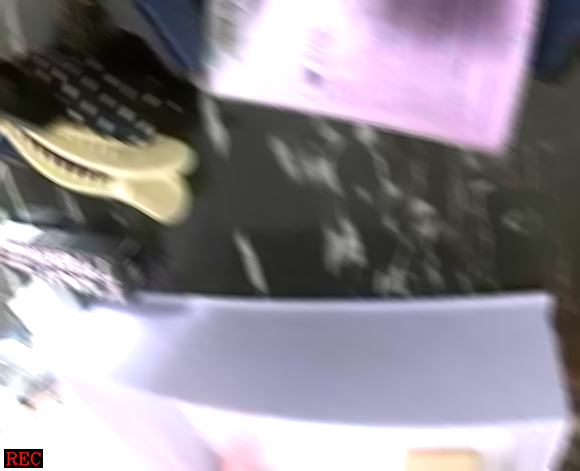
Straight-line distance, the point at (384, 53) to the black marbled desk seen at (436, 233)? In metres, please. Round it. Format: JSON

{"value_m": 0.07}

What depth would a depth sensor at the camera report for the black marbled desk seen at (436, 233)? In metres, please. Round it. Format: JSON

{"value_m": 0.14}

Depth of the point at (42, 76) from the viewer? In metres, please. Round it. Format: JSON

{"value_m": 0.13}

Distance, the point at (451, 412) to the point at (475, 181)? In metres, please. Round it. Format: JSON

{"value_m": 0.07}

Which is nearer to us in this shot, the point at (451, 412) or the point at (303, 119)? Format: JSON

{"value": "point at (451, 412)"}

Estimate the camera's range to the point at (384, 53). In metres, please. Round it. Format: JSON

{"value_m": 0.10}

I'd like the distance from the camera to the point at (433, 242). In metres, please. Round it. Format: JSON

{"value_m": 0.14}

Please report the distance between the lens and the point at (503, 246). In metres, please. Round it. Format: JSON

{"value_m": 0.13}

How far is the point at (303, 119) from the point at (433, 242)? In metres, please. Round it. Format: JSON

{"value_m": 0.06}

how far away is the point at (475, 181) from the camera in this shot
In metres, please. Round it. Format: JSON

{"value_m": 0.12}

